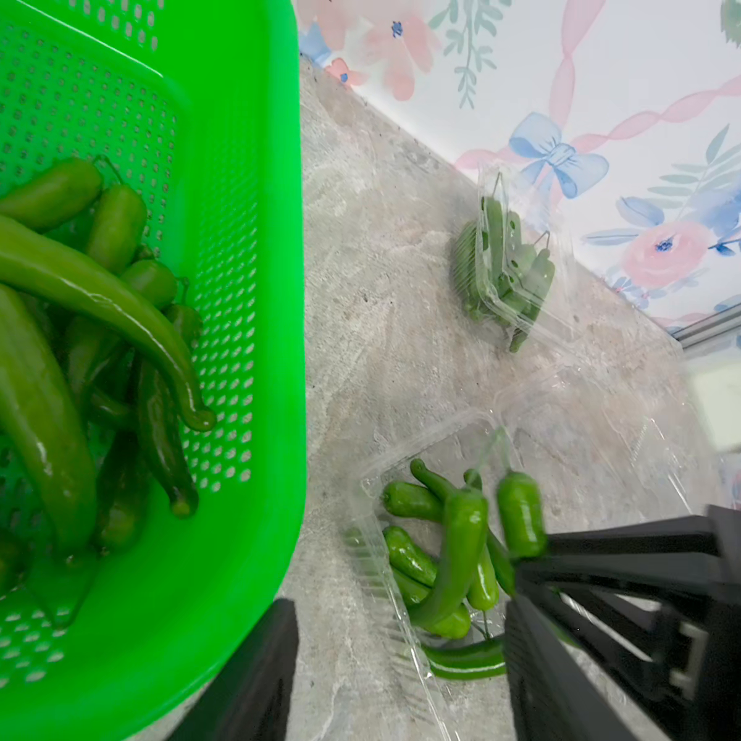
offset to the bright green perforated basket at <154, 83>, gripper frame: left by 16.8 centimetres, up by 12.8 centimetres, forward by 27.2 centimetres
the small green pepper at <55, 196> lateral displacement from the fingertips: left by 16.3 centimetres
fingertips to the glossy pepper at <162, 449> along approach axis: 8.4 centimetres
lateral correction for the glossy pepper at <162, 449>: left by 10.4 centimetres
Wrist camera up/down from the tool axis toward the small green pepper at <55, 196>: up
